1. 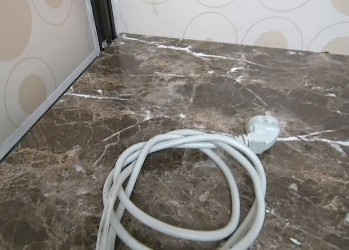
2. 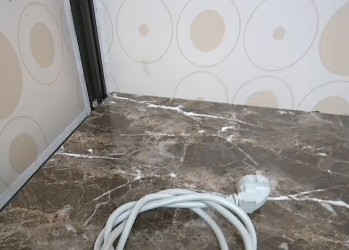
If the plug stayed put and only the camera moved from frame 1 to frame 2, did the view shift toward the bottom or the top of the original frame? the top
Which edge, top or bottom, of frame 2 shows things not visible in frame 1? top
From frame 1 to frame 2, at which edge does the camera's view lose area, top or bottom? bottom
